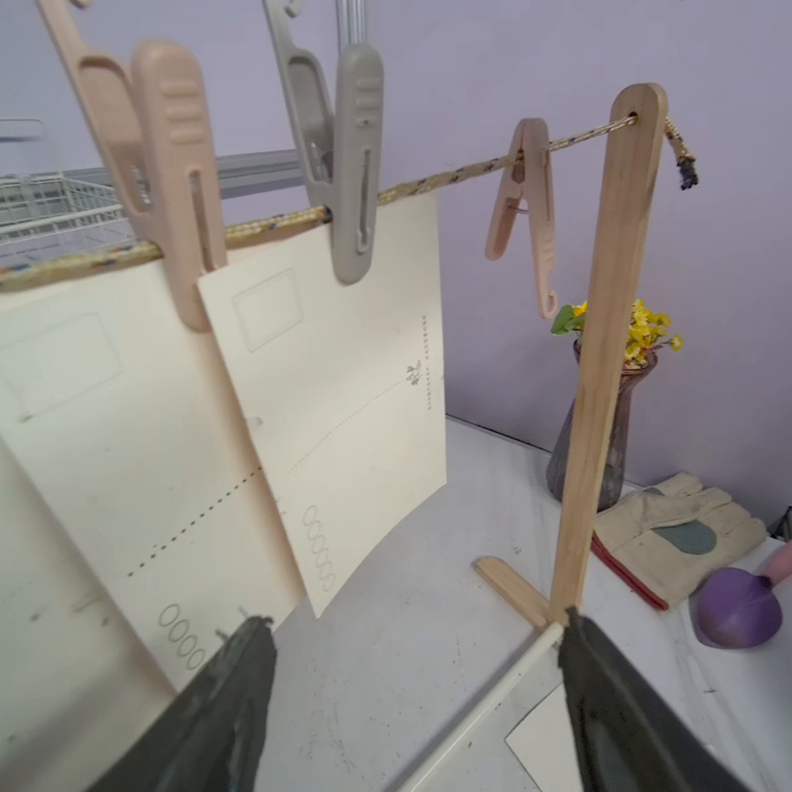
> In gripper-forward terms, how far away is the white clothespin located at (340, 144) from the tips? In mm, please.
75
> What's the sideways correction so the jaws line up with the white clothespin located at (340, 144)? In mm, please. Use signs: + is right.
-23
> If I want the jaws centered on the white clothespin located at (340, 144) vertically in the wrist view, how far up or down do I go? In mm, please. Count down as positive.
-89
